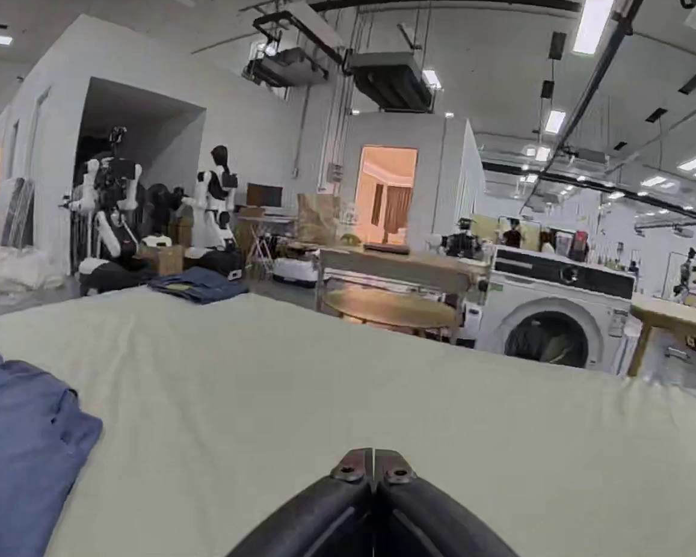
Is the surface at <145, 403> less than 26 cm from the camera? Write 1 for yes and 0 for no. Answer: 0
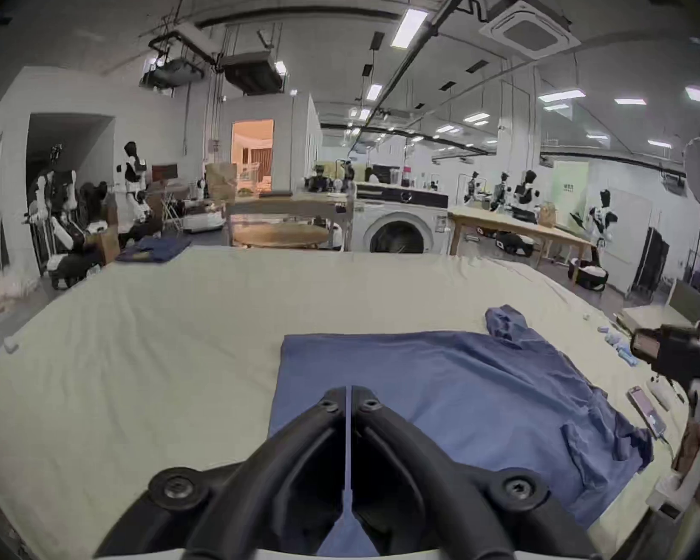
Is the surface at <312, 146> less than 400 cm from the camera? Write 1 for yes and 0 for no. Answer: 0
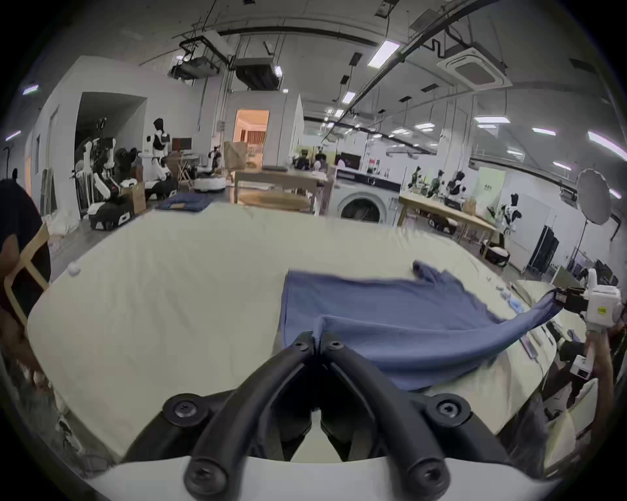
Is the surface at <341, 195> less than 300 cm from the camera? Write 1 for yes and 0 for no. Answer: 1
